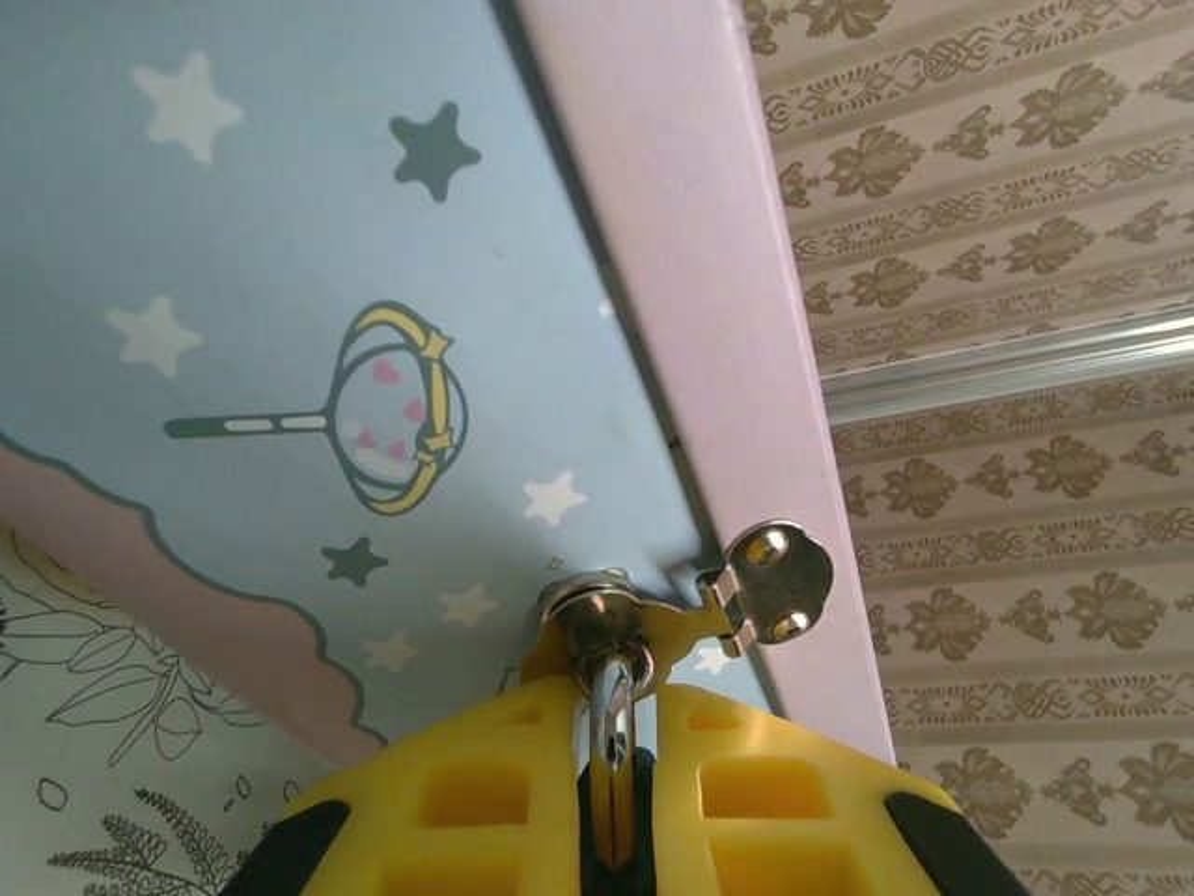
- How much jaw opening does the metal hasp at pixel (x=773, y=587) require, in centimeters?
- 1.4 centimeters
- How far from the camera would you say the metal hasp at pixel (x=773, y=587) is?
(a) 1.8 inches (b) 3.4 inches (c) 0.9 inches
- b
